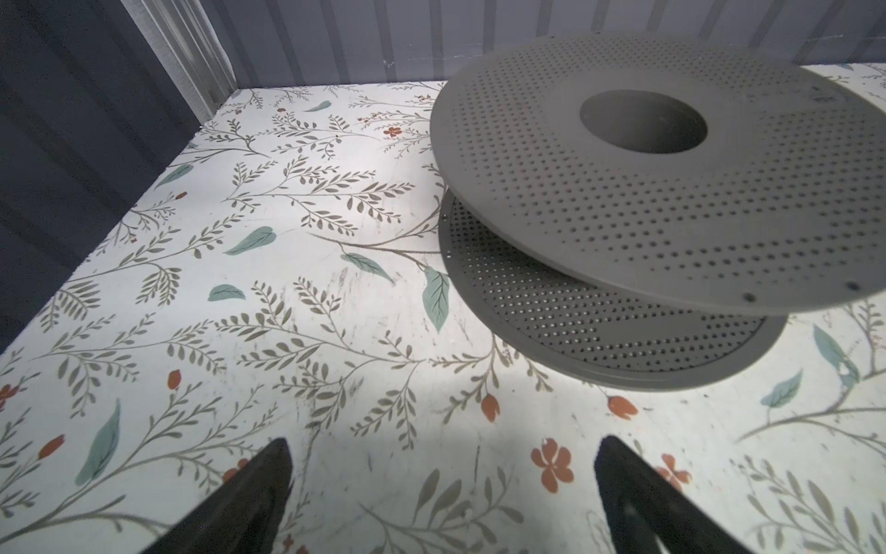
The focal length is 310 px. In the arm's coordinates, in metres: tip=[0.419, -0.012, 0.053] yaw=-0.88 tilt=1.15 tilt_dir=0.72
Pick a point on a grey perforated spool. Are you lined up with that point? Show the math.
Grey perforated spool: pixel (613, 339)
Going straight down, the gripper lands at: (447, 479)
Offset right in the image ≈ 0.083 m
Offset up in the image ≈ 0.053 m
Image right, in the arm's axes = (cos(yaw), sin(yaw)) = (cos(-0.88), sin(-0.88)) = (0.637, -0.771)
Image up, in the arm's axes = (-sin(yaw), cos(yaw)) = (0.771, 0.637)
Move = offset right * image right + offset up * image up = 0.083 * (0.637, -0.771) + 0.053 * (0.771, 0.637) = (0.094, -0.030) m
New position = tip + move = (0.419, -0.012) + (0.094, -0.030) = (0.513, -0.042) m
Distance to move = sqrt(0.094^2 + (-0.030)^2) = 0.099 m
Lined up (within 0.02 m)? 0.099 >= 0.02, so no
